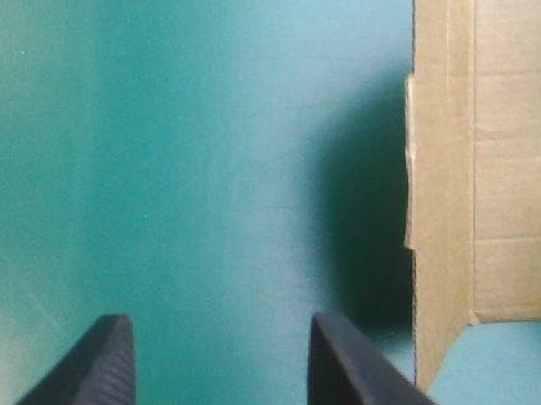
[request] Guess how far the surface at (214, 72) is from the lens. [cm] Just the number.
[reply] 33.4
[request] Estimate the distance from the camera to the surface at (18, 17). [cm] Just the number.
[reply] 33.3
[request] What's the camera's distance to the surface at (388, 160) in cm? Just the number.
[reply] 33.0
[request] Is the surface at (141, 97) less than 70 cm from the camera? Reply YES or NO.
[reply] YES.
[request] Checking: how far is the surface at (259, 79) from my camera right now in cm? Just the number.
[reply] 33.5
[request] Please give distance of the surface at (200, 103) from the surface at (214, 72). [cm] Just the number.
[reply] 1.9
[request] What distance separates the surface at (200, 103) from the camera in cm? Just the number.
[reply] 33.0
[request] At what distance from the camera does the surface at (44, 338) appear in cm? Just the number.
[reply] 30.0
